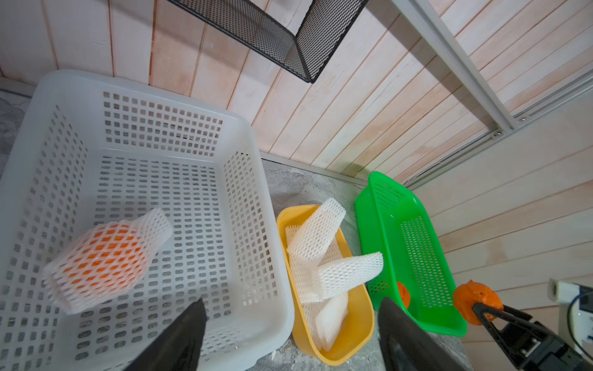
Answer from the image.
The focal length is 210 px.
How far would I have to move to get from the netted orange at [102, 257] to the white perforated basket at [149, 91] in a straight line?
1) 13.1cm 2) 21.2cm 3) 8.1cm 4) 34.3cm
Answer: 2
For my lab report, what is the width of the netted orange?
1) 56.4cm 2) 28.6cm 3) 14.5cm 4) 7.3cm
Answer: 4
How far does the netted orange lie from the point of view of this shot?
1) 44.9cm 2) 4.7cm 3) 9.9cm 4) 21.1cm
Answer: 4
From this vantage point, how far off is the white perforated basket?
1) 15.4cm 2) 29.4cm
Answer: 2
